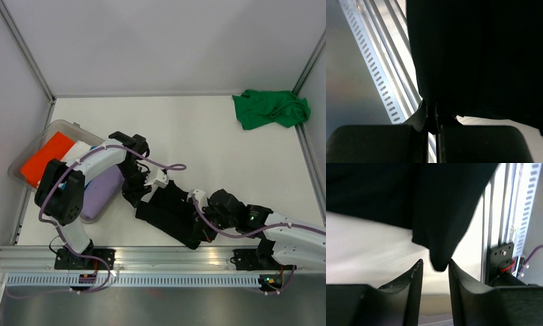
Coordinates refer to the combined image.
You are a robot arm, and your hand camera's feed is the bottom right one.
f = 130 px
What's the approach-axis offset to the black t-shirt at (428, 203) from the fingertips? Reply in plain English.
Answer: Counting only the direction the gripper points, the black t-shirt at (428, 203) is ahead of the jaw tips by 0.047 meters.
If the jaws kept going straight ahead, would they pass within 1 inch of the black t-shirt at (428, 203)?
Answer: No
